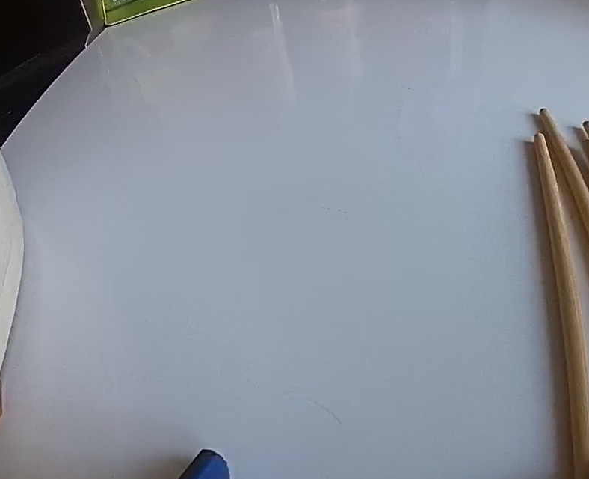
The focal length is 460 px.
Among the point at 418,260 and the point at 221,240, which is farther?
the point at 221,240

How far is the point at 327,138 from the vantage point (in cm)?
20.0

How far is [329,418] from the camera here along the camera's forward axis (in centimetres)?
11.8

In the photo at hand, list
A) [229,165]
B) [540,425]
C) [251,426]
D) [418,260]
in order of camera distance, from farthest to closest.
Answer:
[229,165]
[418,260]
[251,426]
[540,425]

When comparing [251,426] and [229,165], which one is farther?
[229,165]

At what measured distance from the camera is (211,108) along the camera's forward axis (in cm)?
24.2

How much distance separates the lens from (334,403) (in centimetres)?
12.0

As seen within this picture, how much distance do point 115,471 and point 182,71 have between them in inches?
9.60

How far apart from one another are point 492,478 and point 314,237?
0.324 ft

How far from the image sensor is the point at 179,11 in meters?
0.395

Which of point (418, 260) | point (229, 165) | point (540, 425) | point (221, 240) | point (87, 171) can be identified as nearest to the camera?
point (540, 425)

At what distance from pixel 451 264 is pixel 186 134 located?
15.2cm

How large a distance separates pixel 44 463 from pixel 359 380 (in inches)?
4.46

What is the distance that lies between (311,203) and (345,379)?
2.89 inches

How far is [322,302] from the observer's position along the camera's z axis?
0.470 ft

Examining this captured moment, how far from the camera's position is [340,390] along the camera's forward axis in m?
0.123

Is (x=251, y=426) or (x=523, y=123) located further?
(x=523, y=123)

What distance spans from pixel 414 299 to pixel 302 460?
2.34 inches

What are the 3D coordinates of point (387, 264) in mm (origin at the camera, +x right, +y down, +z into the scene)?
(30, 8, 148)

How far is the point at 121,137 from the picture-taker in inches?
9.74

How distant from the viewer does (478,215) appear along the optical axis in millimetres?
154

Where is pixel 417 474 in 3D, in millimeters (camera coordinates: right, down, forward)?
(29, 59, 102)

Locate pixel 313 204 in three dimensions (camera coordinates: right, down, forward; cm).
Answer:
(0.7, -1.3, 17.3)
